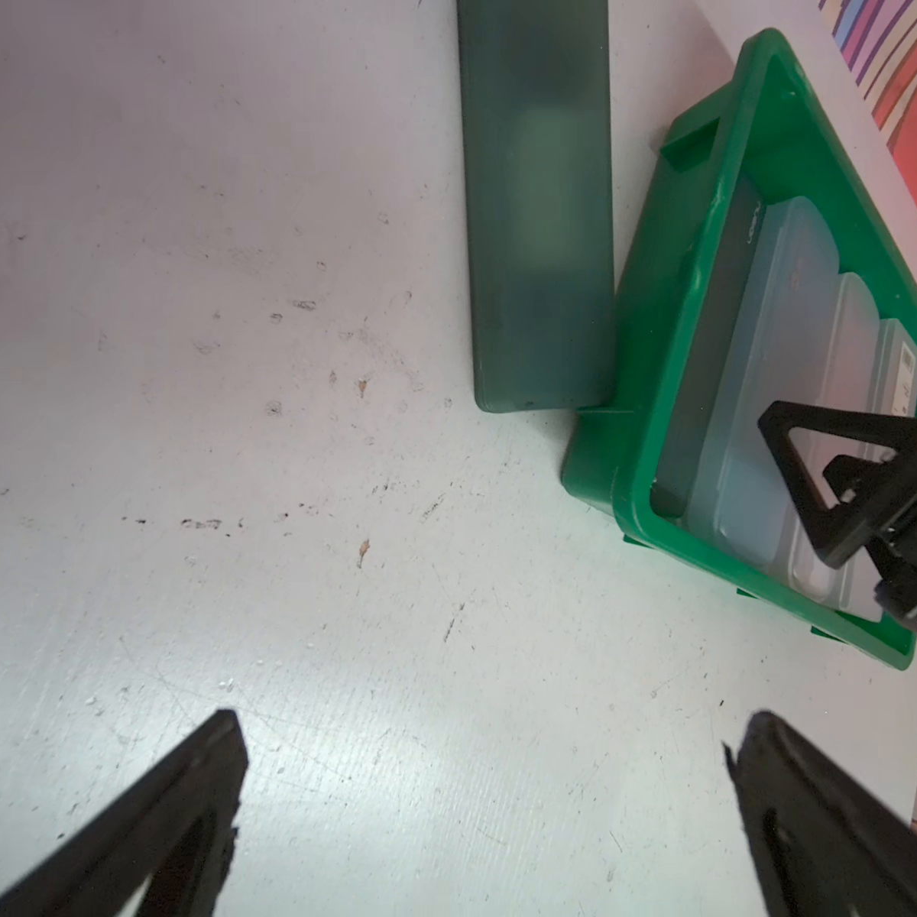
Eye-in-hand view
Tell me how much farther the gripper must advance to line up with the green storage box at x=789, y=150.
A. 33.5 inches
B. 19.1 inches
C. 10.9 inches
C
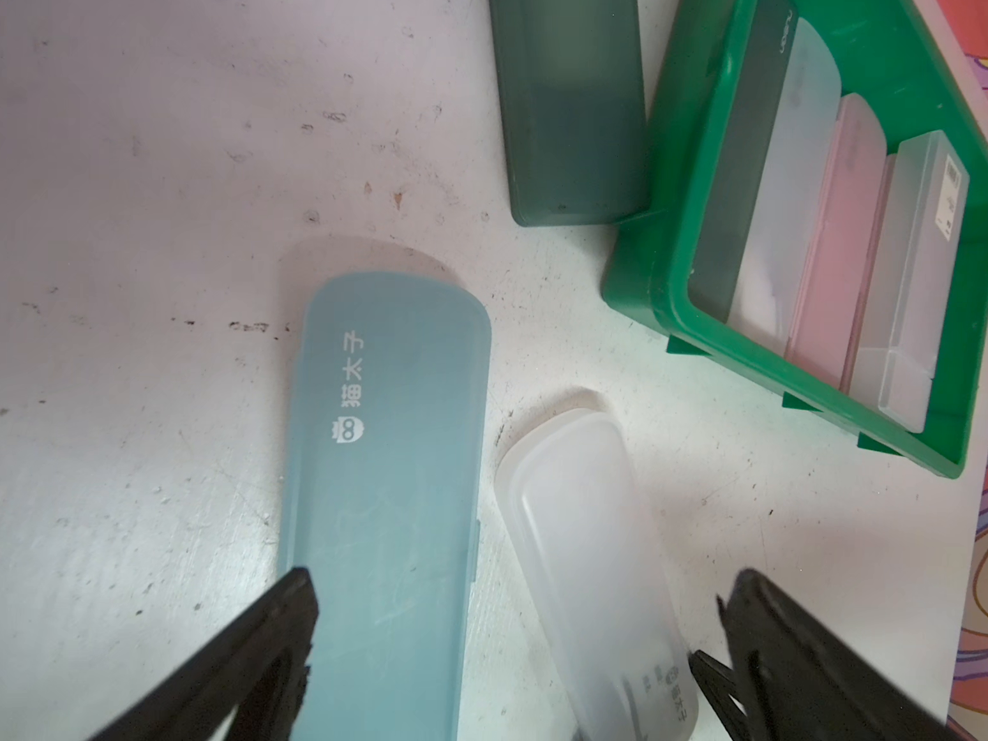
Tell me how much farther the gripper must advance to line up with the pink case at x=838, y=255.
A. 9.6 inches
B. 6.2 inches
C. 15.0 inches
A
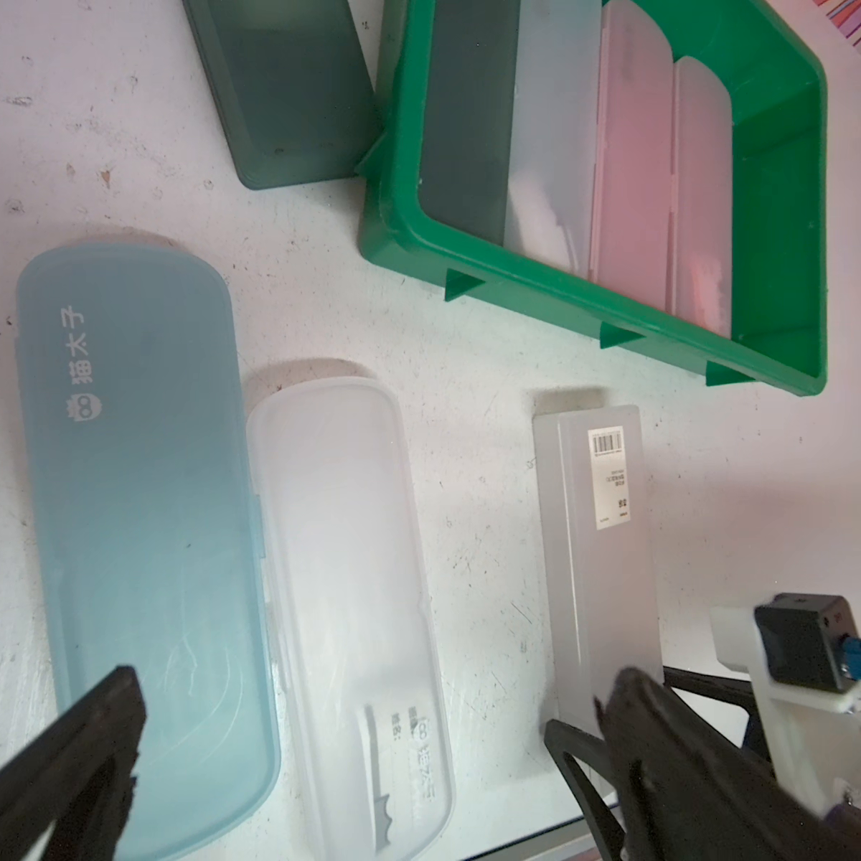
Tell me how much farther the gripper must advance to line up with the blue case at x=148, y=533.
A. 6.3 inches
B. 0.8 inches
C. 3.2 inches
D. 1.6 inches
C
